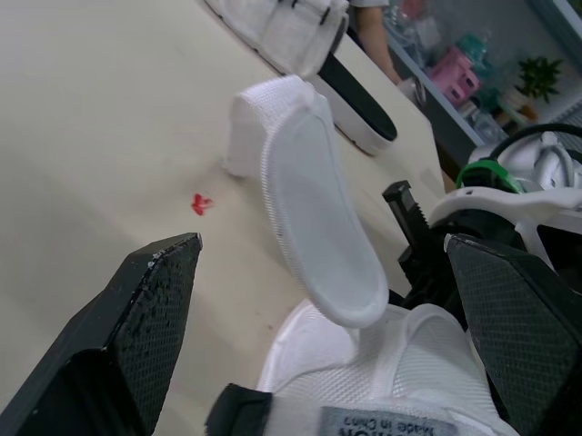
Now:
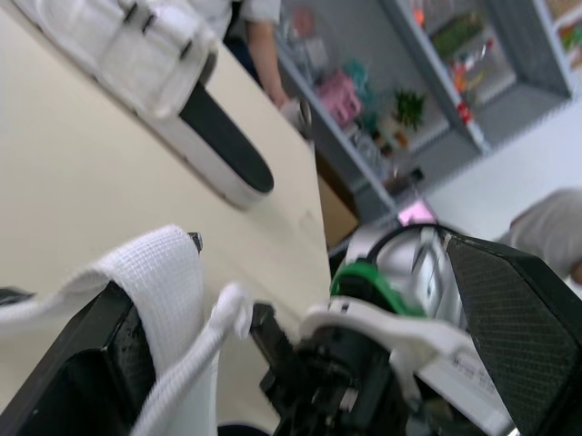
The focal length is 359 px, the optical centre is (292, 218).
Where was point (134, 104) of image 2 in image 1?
[284, 68]
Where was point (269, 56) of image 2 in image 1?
[379, 41]
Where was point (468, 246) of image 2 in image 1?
on the gripper
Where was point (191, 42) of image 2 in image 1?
[329, 8]
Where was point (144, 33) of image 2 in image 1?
[293, 7]
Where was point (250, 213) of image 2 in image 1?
[377, 159]
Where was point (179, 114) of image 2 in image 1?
[318, 73]
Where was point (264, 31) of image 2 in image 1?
[373, 17]
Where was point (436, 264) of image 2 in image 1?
[560, 162]
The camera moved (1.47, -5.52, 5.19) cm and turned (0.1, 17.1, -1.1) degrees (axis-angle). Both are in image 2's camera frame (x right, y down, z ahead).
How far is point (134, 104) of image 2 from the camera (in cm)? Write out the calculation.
Same point in image 1: (284, 68)
Lens distortion: small
Without the rotation = (284, 68) rotated by (-0.1, -17.1, 1.1) degrees = (176, 60)
Parallax in y = 60 - 104 = -44 px
Pixels from centre = 60 - 218 = -158 px
Depth = (focal length * move down - pixels from centre * move ahead) / parallax = (359 * (-5.52) - (-158) * 5.19) / (-44) = (-1981.68 - (-820.02)) / (-44) = -1161.66 / (-44) = 26.4 cm
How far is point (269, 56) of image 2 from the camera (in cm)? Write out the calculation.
Same point in image 1: (379, 41)
Lens distortion: small
Without the rotation = (379, 41) rotated by (-0.1, -17.1, 1.1) degrees = (273, 47)
Parallax in y = 47 - 56 = -9 px, too small to triangulate
Estimated depth ≈ 104.9 cm
